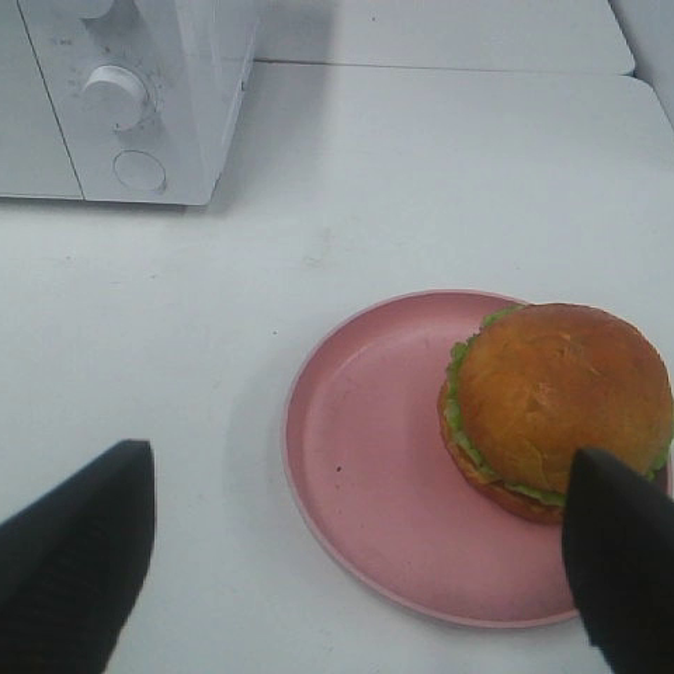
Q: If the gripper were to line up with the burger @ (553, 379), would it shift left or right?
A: right
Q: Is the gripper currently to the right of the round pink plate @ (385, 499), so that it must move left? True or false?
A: False
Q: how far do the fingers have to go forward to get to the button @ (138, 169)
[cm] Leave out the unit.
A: 40.3
